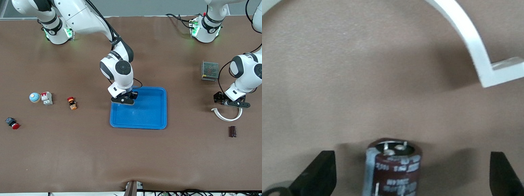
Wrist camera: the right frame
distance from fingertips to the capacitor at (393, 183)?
1.4 inches
